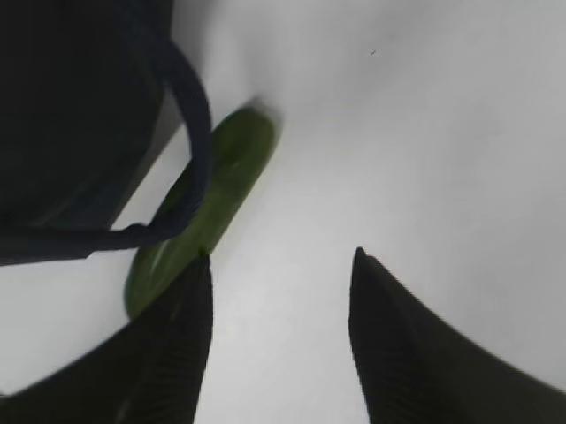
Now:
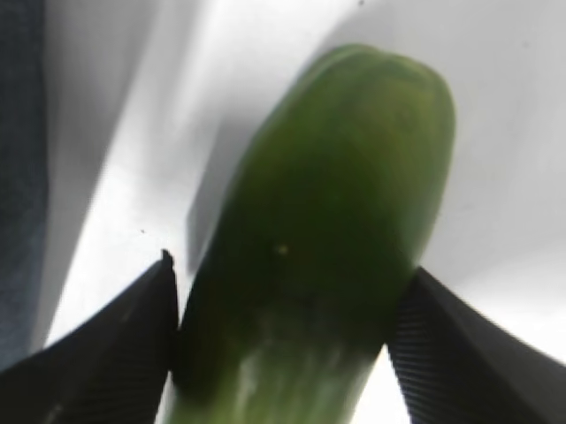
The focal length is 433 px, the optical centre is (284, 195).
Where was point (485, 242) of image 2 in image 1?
[300, 203]
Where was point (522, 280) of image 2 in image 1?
[312, 218]
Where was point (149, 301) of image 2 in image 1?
on the gripper
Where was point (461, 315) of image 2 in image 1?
on the gripper
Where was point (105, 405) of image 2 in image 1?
on the gripper
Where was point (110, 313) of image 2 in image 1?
on the gripper
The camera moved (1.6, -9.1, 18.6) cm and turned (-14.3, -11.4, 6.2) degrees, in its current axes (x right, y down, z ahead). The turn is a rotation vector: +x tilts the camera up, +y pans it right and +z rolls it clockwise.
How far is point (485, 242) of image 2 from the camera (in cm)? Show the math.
Same point in image 1: (300, 203)
Lens distortion: small
Without the rotation = (300, 203) rotated by (14.3, 11.4, -6.2) degrees = (385, 85)
Disparity in y = 85 - 242 = -157 px
Pixels from centre = 85 - 195 = -110 px
Depth = (focal length · move down - pixels from centre · move ahead) / disparity = (433 · (-9.1) - (-110) · 18.6) / (-157) = (-3940.3 - (-2046)) / (-157) = -1894.3 / (-157) = 12.1 cm
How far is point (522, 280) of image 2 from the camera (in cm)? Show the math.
Same point in image 1: (312, 218)
Lens distortion: small
Without the rotation = (312, 218) rotated by (14.3, 11.4, -6.2) degrees = (399, 99)
Disparity in y = 99 - 280 = -181 px
Pixels from centre = 99 - 195 = -96 px
Depth = (focal length · move down - pixels from centre · move ahead) / disparity = (433 · (-9.1) - (-96) · 18.6) / (-181) = (-3940.3 - (-1785.6)) / (-181) = -2154.7 / (-181) = 11.9 cm
